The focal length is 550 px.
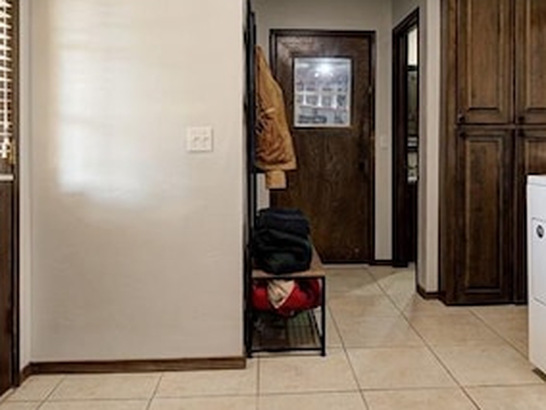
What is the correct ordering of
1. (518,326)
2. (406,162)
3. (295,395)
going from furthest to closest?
(406,162) > (518,326) > (295,395)

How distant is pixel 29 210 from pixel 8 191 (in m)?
0.19

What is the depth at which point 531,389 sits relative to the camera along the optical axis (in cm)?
246

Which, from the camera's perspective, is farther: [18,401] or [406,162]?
[406,162]

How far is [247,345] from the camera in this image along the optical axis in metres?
2.94

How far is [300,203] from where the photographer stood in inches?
198

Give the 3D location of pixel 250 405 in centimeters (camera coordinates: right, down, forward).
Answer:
(-8, 82, 242)

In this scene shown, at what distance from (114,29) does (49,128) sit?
55 cm

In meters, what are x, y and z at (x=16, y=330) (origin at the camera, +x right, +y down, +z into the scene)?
(-1.14, 0.54, 2.65)

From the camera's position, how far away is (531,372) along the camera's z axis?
2.64 meters

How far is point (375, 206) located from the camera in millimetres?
4986

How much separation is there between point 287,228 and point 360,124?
87.0 inches

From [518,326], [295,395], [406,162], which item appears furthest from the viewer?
[406,162]

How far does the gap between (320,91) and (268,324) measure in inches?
92.0

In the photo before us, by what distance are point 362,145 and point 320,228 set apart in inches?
33.3

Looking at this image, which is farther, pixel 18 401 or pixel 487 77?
pixel 487 77

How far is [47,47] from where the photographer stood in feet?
8.58

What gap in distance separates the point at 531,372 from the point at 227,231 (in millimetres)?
1594

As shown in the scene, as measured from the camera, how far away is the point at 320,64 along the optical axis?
486 cm

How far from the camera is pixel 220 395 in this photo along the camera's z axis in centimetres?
252

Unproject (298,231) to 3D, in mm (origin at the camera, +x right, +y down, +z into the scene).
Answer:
(152, 137, 3040)

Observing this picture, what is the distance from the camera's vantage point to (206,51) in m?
2.60

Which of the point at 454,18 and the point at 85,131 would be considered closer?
the point at 85,131
